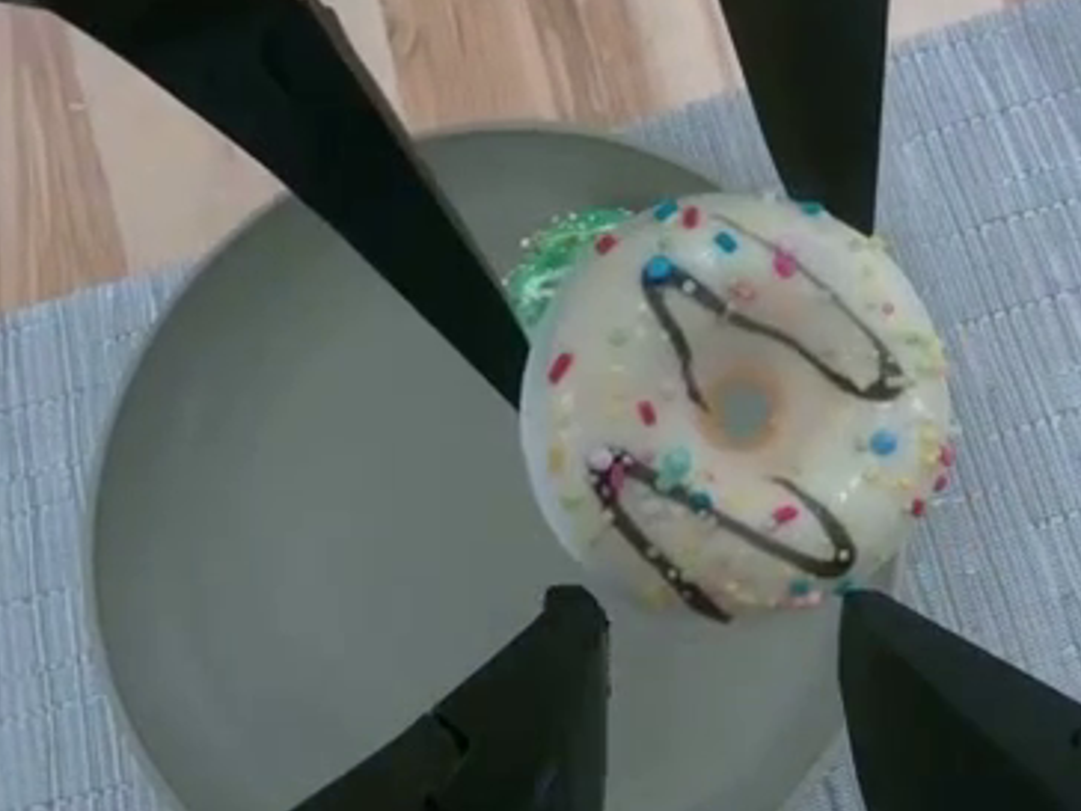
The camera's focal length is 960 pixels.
To get to the round grey plate at (328, 557), what vertical direction in the photo does the tiny donut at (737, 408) need to move in?
=> Down.
Right or left? Which way must the tiny donut be moved for it to appear horizontally centred in the photo?
=> Left.
Is the tiny donut narrow enough to fit between fingers with a 2 cm opening?
=> Nope.
